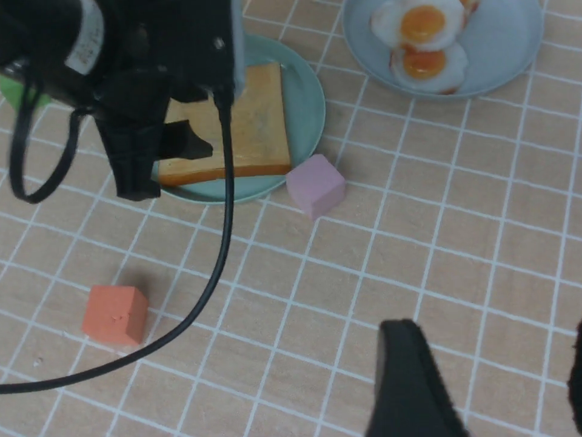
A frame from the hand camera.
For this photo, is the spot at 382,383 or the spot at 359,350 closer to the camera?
The spot at 382,383.

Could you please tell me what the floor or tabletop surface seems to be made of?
Beige tiles with pale grout

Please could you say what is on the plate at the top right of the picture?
What look like fried eggs

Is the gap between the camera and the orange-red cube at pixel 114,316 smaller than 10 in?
No.

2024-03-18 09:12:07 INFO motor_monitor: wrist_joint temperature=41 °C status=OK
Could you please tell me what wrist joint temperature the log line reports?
The log line reports a wrist joint temperature of 41 °C.

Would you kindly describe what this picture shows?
A dark gripper with a black cable is seen above a beige tiled surface holding two plates of what look like toy foods and a couple of small colored blocks.

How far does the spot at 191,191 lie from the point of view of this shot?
Roughly 19.2 in.

